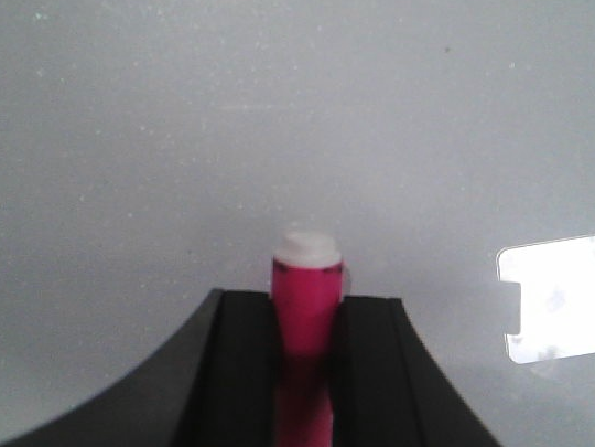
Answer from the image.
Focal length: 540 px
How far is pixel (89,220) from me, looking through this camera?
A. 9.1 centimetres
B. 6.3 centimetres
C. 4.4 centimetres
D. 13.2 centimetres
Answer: D
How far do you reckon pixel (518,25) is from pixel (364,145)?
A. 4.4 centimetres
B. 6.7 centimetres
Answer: A
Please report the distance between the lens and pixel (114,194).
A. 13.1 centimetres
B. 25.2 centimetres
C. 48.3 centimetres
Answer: A
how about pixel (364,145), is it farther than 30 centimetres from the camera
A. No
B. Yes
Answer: A
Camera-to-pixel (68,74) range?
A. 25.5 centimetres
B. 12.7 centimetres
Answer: B
